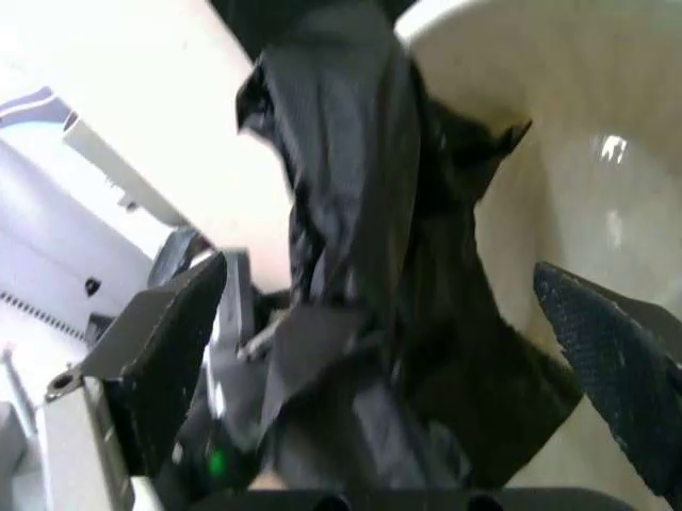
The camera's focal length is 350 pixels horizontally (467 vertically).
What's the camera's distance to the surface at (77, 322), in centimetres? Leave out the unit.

108.0

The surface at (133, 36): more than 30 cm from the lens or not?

yep

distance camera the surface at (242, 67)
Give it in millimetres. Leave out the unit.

459

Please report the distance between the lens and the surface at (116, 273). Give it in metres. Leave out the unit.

1.166

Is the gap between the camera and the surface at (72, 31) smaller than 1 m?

yep

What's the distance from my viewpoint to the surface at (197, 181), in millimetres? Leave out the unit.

647

